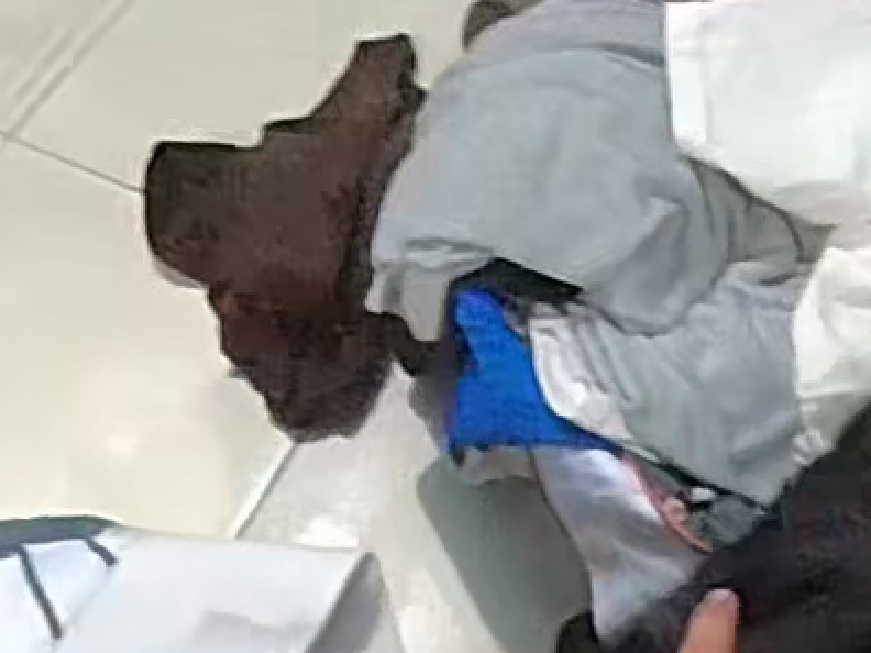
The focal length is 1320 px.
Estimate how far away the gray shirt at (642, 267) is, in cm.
77.9
